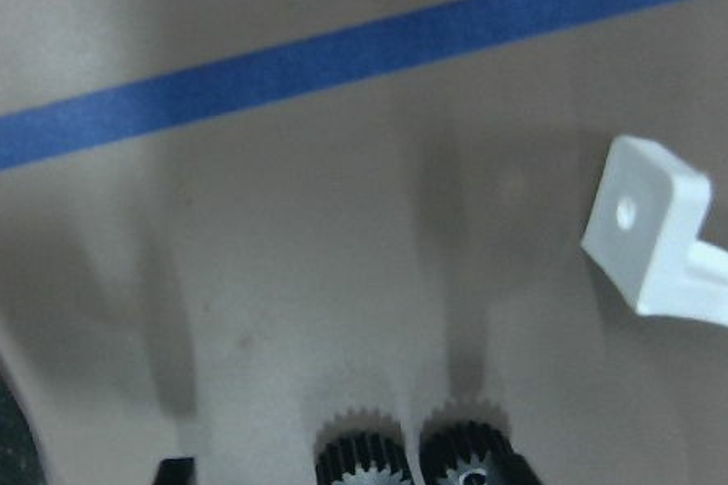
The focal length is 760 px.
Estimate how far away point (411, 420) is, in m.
0.170
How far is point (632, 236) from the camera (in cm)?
13.6
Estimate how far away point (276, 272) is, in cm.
15.4
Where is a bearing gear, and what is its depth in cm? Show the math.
Location: (365, 484)
Endpoints: (318, 484), (414, 484)
Size in pixels = 414 − 318 = 96 px
Real size ≈ 2.1 cm
Depth = focal length × real size / size in pixels = 760 × 2.1 / 96 = 16.6 cm
